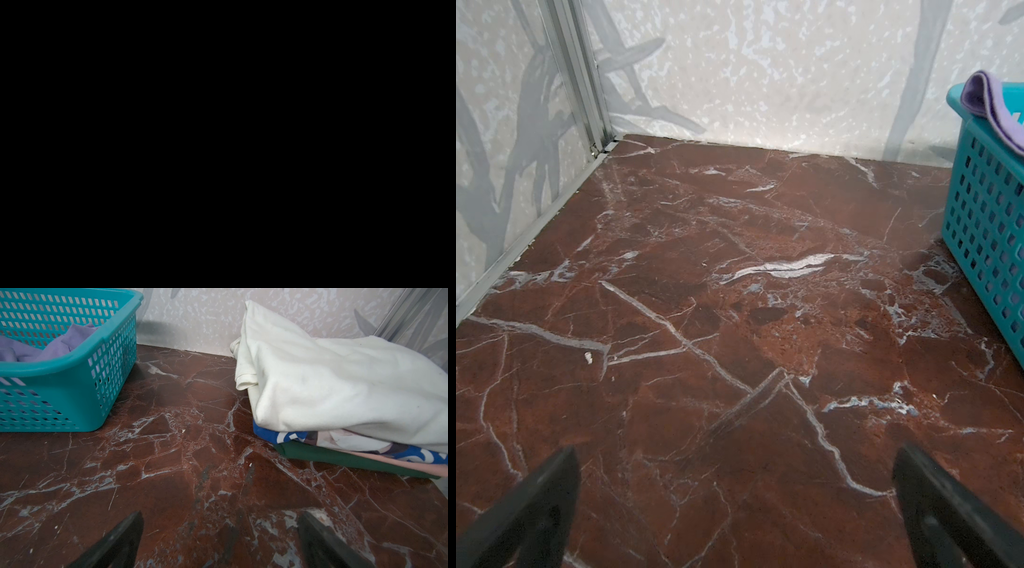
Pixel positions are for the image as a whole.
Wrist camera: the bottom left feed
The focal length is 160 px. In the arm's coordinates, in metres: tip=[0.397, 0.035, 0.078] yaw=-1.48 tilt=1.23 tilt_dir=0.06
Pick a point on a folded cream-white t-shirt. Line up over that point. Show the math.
Folded cream-white t-shirt: pixel (340, 385)
Where the gripper would land: (211, 544)
Offset right in the picture ≈ 0.107 m
Offset up in the picture ≈ 0.092 m
Picture right, in the arm's axes = (cos(yaw), sin(yaw)) = (cos(-1.48), sin(-1.48)) = (0.091, -0.996)
Picture up, in the arm's axes = (-sin(yaw), cos(yaw)) = (0.996, 0.091)
Move = offset right × picture right + offset up × picture up = 0.107 × (0.091, -0.996) + 0.092 × (0.996, 0.091) = (0.101, -0.098) m
Goal = tip + move = (0.397, 0.035) + (0.101, -0.098) = (0.498, -0.063) m
Length of the move = √(0.101² + (-0.098)²) = 0.141 m
Already lined up (within 0.02 m)? 0.141 ≥ 0.02, so no
